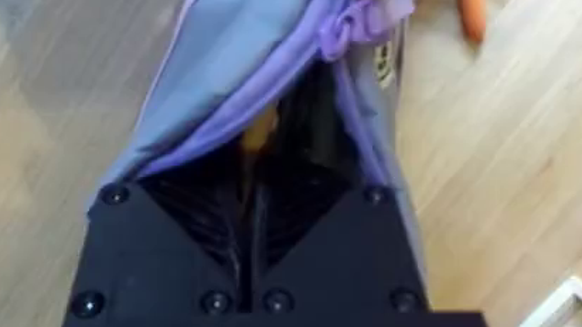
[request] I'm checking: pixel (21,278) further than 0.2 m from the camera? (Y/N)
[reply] Y
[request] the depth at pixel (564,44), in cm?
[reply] 29.5 cm
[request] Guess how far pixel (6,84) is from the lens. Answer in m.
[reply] 0.200 m
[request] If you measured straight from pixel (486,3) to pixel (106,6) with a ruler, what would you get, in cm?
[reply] 18.5 cm
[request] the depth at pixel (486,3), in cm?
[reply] 26.6 cm
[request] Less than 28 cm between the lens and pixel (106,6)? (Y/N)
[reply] Y
